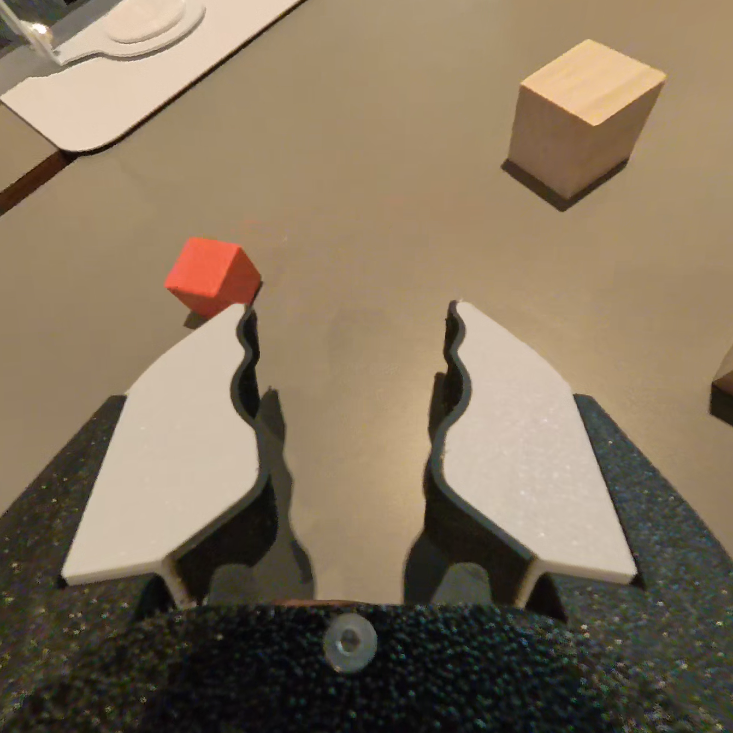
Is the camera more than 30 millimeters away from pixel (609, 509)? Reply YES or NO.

YES.

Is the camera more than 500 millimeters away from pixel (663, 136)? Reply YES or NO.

NO.

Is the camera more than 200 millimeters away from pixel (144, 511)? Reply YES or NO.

NO.

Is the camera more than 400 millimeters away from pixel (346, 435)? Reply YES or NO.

NO.

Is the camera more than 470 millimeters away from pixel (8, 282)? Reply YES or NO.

NO.

